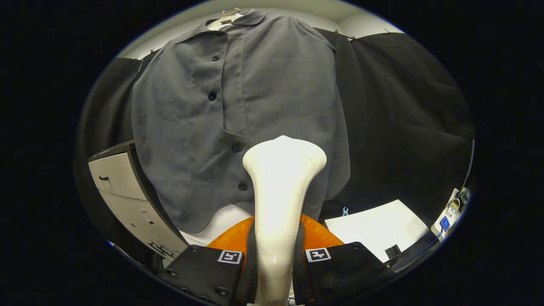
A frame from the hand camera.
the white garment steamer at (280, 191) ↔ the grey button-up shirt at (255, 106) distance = 149 millimetres
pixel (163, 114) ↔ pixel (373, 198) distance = 1341 millimetres
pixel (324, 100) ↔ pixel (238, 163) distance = 170 millimetres
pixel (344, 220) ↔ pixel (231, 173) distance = 353 millimetres
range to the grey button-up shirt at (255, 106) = 196 millimetres
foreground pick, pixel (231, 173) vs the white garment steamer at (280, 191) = the white garment steamer at (280, 191)
